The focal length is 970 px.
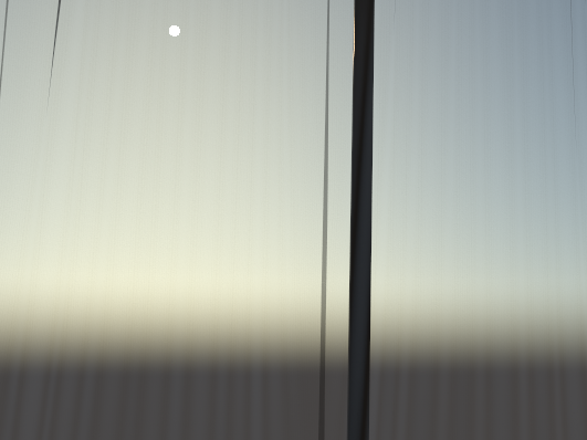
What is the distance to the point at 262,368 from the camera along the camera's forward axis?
3310 mm

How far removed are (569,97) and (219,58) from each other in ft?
4.17

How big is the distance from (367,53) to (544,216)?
88cm

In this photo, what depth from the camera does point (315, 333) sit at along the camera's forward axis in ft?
11.0

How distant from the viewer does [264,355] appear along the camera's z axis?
10.9 ft

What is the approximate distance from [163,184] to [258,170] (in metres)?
0.32

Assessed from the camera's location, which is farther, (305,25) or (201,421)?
(305,25)

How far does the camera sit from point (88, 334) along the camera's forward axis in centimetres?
341

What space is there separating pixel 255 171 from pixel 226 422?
86cm

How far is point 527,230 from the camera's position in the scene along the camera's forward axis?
345cm

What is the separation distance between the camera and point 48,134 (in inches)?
135

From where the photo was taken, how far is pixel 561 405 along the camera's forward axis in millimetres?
3341

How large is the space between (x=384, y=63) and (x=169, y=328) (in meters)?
1.18

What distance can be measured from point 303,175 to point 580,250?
40.2 inches

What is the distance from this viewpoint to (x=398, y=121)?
351 centimetres

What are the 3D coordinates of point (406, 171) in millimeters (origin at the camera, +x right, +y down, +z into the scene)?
(398, -171, 3440)

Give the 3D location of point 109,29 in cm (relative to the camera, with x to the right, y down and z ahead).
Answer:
(-63, -67, 357)

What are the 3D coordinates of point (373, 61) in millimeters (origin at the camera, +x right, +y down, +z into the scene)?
(287, -576, 3524)

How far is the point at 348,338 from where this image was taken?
3396 mm
